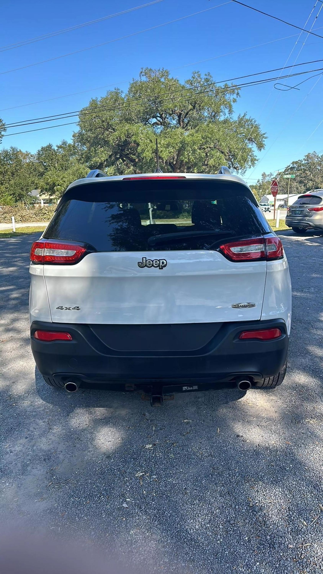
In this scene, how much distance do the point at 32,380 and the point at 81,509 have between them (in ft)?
5.58

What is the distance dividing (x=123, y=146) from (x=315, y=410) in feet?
115

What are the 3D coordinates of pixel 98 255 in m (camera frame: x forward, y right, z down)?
(2.24, -0.39, -0.20)

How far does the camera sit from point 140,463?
2311 mm

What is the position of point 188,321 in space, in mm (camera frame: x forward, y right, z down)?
(2268, 167, 220)

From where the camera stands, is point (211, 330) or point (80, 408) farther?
point (80, 408)

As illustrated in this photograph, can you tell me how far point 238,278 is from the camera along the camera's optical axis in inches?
87.2

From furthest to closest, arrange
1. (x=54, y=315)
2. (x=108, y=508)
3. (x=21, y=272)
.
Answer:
(x=21, y=272) → (x=54, y=315) → (x=108, y=508)

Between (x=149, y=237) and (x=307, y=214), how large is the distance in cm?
1344

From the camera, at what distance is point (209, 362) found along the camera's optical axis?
229 centimetres

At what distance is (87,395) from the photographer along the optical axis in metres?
3.14

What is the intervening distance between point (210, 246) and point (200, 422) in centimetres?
137

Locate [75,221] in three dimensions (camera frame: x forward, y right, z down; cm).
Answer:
(237, -57, -43)

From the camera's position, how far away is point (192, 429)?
264cm

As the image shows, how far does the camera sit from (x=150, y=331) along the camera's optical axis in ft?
7.49

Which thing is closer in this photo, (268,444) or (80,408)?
(268,444)

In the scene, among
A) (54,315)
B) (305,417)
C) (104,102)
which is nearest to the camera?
(54,315)

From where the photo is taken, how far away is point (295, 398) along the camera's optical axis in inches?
120

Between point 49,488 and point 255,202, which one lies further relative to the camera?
point 255,202

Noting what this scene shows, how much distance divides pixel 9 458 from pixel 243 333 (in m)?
1.73

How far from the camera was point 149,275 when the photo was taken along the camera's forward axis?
2.21 meters

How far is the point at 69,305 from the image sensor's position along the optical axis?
230cm

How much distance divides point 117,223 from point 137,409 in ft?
4.94
